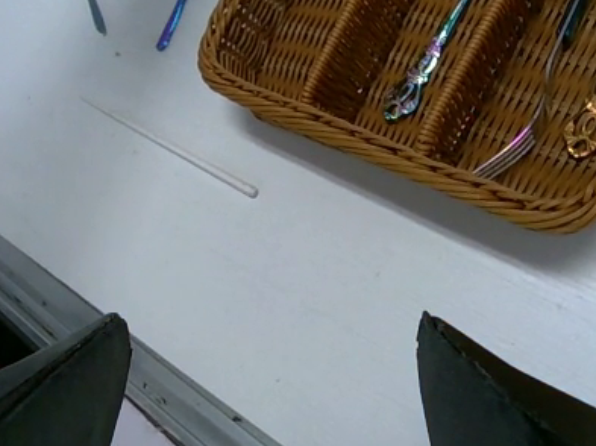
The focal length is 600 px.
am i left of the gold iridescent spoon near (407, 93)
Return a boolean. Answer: True
